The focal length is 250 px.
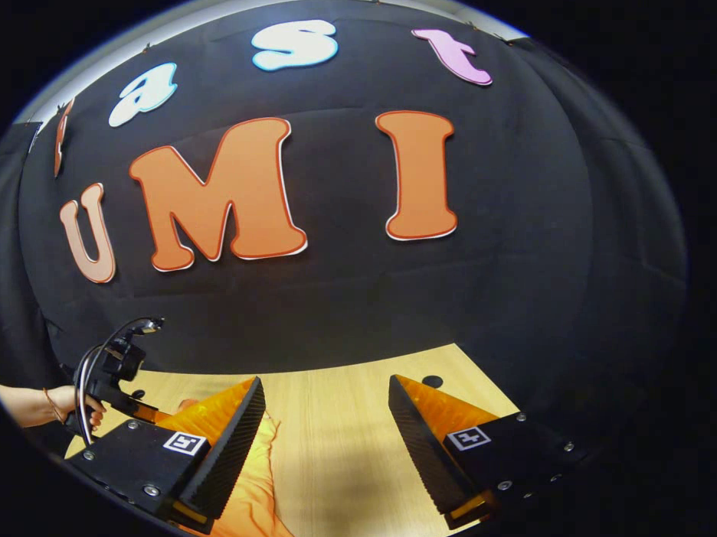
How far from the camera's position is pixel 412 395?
11.5 centimetres

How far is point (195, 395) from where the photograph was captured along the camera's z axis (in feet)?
1.502

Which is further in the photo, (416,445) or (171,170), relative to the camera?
(171,170)

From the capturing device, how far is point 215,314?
49.2 cm

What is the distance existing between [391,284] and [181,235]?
1.536 feet

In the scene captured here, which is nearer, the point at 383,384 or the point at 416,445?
the point at 416,445

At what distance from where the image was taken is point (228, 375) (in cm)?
55.9

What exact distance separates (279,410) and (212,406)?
17.87 inches

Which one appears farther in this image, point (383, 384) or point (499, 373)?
point (499, 373)

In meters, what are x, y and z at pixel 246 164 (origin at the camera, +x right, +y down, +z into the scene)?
(-0.197, -0.222, 0.378)

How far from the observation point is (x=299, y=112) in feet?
1.171

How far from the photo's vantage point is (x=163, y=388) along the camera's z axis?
0.452m

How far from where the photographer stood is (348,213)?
1.471 feet

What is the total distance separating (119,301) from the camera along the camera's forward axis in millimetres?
431

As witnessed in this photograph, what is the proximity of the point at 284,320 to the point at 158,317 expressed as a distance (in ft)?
1.166

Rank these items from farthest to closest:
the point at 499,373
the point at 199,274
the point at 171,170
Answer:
1. the point at 499,373
2. the point at 199,274
3. the point at 171,170

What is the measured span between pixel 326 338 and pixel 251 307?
7.72 inches

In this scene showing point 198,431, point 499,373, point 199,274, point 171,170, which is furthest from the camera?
point 499,373

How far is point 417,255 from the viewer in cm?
50.3

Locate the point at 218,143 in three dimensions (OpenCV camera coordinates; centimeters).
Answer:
(-25.0, -27.6, 35.1)

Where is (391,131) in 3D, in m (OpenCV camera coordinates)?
(0.074, -0.292, 0.393)

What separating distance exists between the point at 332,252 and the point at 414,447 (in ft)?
1.376

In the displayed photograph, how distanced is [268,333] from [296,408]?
21.1 cm
